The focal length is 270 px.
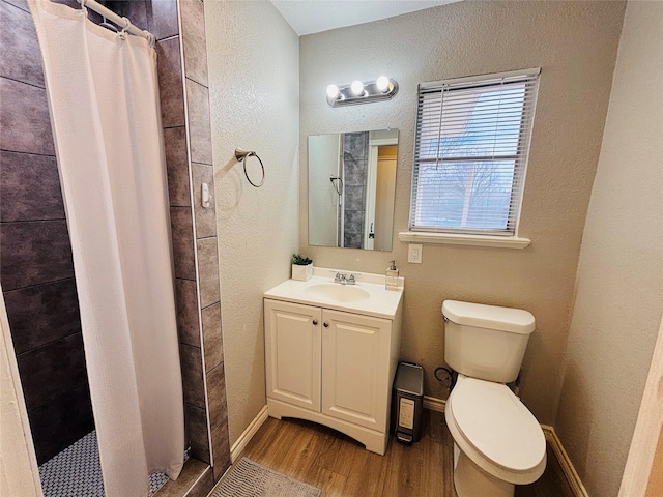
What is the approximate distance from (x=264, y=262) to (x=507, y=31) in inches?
72.1

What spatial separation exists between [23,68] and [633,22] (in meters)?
2.71

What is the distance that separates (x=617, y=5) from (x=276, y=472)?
282cm

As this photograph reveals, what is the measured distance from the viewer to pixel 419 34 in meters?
1.60

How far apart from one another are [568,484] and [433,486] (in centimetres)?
67

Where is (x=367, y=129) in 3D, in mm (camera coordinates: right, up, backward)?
(231, 767, -1774)

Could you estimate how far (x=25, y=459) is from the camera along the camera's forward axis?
0.49 m

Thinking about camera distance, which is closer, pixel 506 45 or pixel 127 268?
pixel 127 268

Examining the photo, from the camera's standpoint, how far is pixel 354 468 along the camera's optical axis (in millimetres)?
1461

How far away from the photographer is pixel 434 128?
1.68m

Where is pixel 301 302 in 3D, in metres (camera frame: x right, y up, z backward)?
(-0.17, -0.31, -1.56)

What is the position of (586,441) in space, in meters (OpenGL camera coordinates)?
(1.20, -0.91, -1.29)

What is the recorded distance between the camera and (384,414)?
4.86 feet

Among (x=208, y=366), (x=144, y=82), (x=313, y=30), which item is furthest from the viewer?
(x=313, y=30)

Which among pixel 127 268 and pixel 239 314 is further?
pixel 239 314

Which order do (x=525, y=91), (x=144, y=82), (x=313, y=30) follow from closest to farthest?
1. (x=144, y=82)
2. (x=525, y=91)
3. (x=313, y=30)

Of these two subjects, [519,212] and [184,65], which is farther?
[519,212]

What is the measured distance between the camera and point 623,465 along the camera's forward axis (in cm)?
106

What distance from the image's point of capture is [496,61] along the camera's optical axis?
150 centimetres

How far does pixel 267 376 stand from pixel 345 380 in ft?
1.73

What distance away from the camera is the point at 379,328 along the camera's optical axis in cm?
142

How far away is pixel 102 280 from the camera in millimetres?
930

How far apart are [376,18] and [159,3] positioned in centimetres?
120
